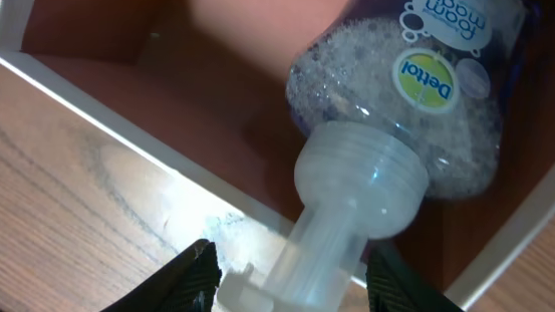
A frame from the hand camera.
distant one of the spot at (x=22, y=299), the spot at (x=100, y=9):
the spot at (x=22, y=299)
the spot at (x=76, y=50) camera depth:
14.8 centimetres
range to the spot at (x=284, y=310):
8.7 centimetres
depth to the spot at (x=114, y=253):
23.5 centimetres
